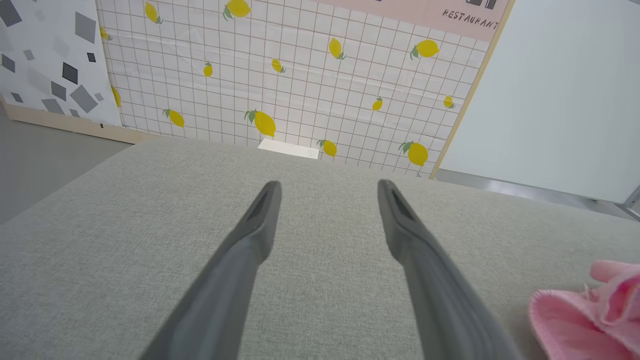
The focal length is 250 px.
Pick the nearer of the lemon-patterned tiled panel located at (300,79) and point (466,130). The lemon-patterned tiled panel located at (300,79) is nearer the lens.
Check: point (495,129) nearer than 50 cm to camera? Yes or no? no
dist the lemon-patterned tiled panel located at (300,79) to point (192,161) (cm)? Straight line: 56.4 cm.
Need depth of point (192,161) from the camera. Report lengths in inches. Approximately 13.9 in.
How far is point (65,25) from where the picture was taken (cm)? It's roughly 76.4 cm from the lens.
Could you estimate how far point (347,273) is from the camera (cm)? That's 22.5 cm.
